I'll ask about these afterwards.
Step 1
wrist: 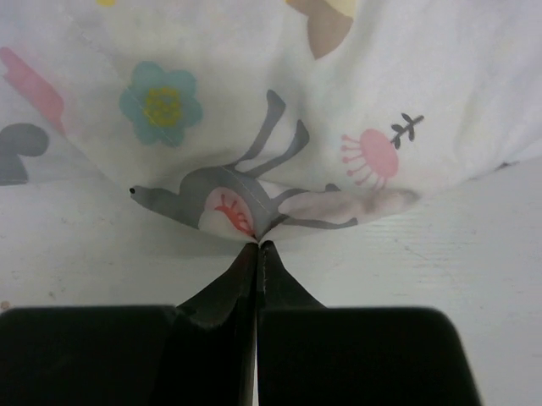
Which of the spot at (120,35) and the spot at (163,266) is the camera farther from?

The spot at (163,266)

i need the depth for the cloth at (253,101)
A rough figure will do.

Around 5 in

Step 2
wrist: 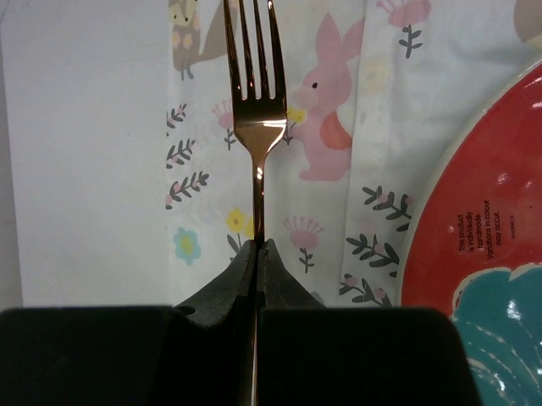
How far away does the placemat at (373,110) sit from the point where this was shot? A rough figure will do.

Around 6 in

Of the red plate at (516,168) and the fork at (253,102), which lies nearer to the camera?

The red plate

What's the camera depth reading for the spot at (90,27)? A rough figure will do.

Around 10 in

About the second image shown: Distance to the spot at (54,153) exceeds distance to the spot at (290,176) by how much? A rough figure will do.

Around 5 in

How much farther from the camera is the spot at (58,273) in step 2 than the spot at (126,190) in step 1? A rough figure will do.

7 in

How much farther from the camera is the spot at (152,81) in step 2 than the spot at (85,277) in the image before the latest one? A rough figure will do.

3 in

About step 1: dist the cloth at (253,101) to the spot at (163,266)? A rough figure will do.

Around 3 in

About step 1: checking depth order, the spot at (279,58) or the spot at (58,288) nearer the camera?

The spot at (279,58)

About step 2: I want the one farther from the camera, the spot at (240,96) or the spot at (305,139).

The spot at (305,139)

